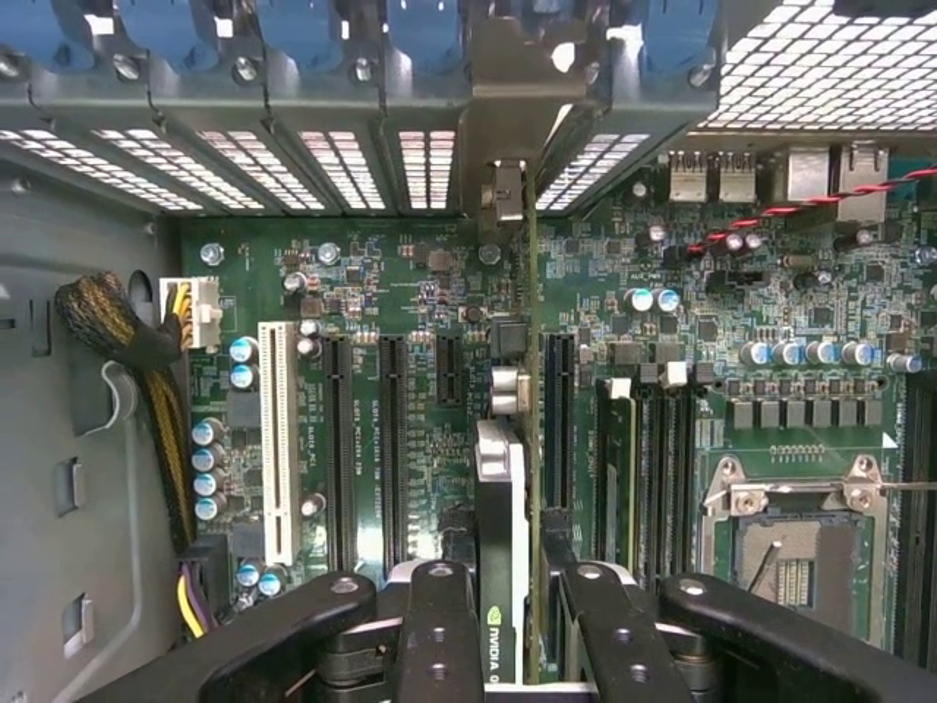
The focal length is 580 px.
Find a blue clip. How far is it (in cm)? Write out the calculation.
Position in the image: (299, 37)
Edge pixels: (262, 35), (338, 35)
Span in pixels = 338 - 262 = 76 px
True span ≈ 1.2 cm
Distance from the camera = focal length · true span / span in pixels = 580 · 1.2 / 76 = 9.2 cm
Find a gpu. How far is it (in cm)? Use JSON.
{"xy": [499, 497], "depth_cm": 13.6}
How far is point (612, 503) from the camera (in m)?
0.213
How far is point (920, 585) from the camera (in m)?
0.230
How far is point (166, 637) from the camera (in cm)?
20.2
